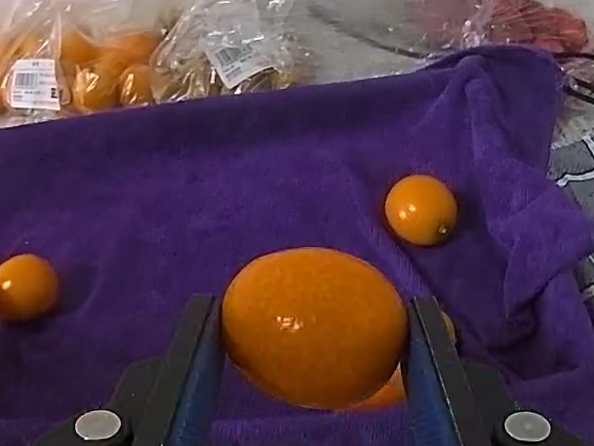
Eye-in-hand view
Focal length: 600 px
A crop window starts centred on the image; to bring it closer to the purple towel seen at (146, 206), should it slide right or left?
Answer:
left
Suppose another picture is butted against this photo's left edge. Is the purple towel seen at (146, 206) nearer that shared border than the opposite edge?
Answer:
yes
